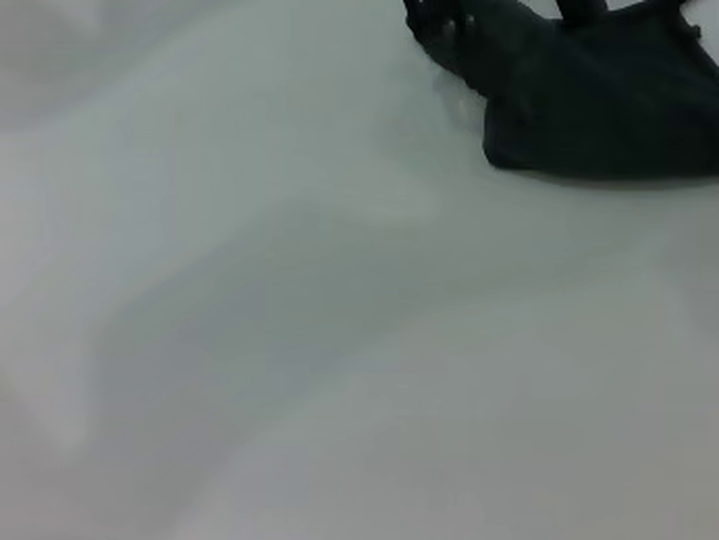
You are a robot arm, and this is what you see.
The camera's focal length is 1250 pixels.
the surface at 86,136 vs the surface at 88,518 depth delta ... 125 millimetres.
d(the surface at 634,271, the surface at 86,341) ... 190 millimetres.
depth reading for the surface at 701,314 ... 422 millimetres.
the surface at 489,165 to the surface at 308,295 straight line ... 94 millimetres.
